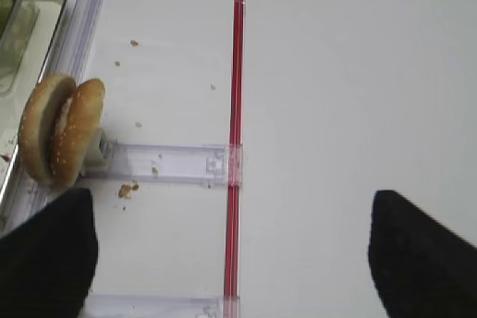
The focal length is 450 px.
<question>Hey, is the red strip at 232,247 within 50 centimetres of your fingertips right now?</question>
<answer>Yes.</answer>
